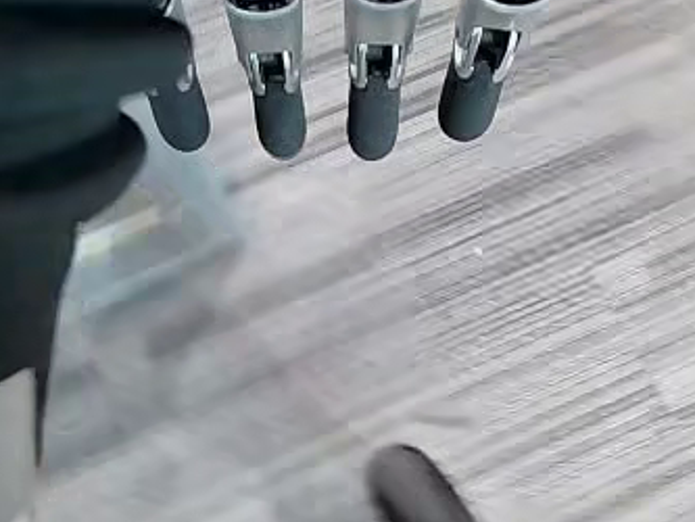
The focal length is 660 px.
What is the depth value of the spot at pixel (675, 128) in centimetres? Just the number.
63.2
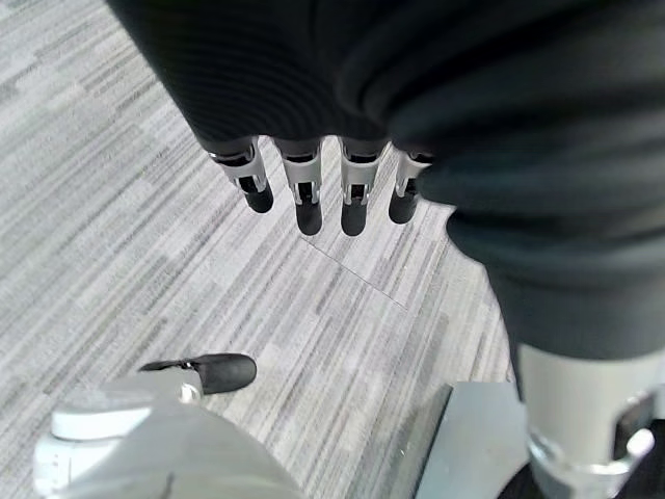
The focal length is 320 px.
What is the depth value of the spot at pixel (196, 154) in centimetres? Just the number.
58.6
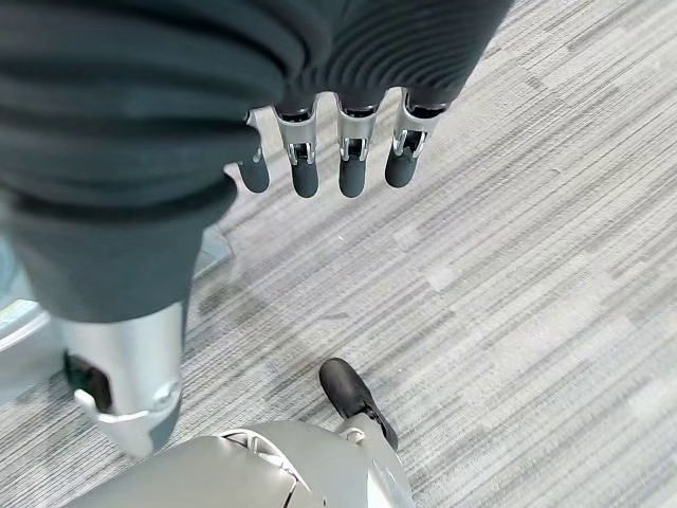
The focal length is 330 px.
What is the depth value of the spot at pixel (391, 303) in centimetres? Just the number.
62.5
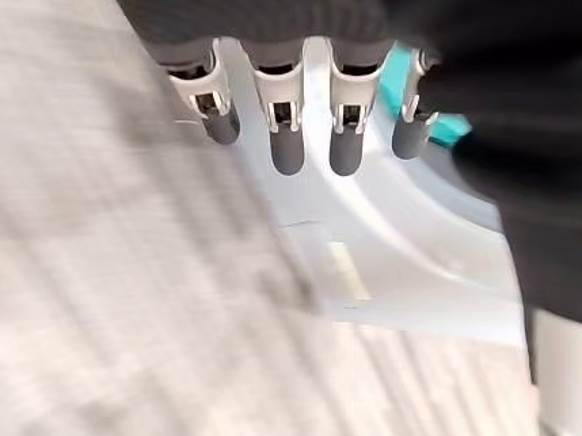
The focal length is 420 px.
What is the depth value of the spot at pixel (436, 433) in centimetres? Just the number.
77.2
